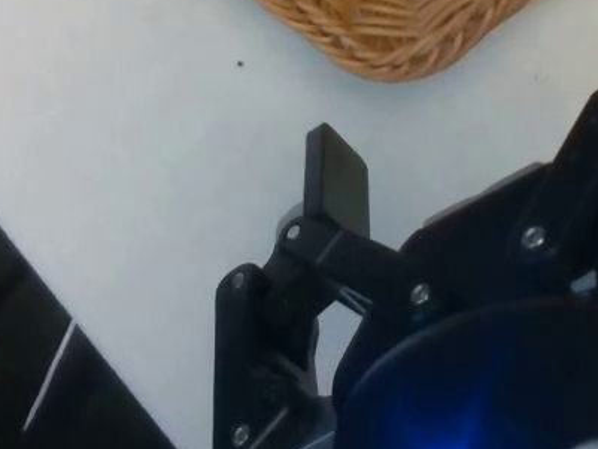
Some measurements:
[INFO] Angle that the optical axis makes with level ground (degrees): 58°
